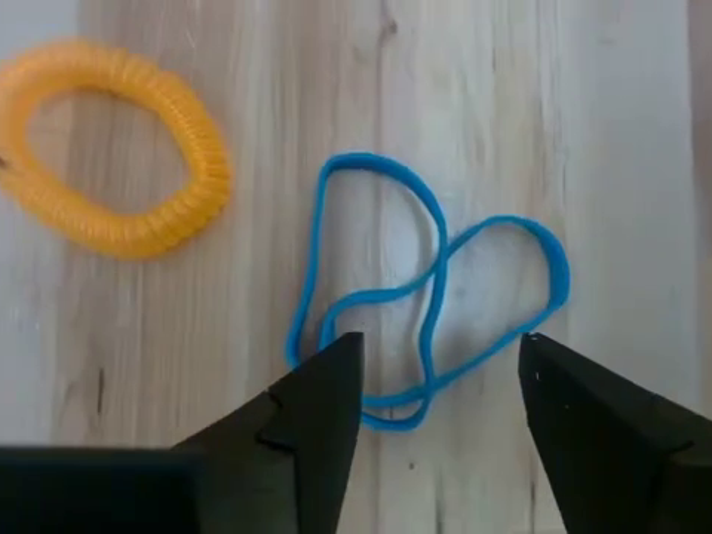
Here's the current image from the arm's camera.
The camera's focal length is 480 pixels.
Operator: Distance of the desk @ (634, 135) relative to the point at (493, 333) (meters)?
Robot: 0.076 m
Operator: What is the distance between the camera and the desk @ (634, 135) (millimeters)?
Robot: 141 mm
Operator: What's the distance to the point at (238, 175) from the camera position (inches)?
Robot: 5.0 in
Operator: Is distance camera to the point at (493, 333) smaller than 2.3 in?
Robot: nope
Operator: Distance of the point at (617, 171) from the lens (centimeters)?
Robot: 13.9 cm
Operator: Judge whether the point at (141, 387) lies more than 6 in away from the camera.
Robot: nope
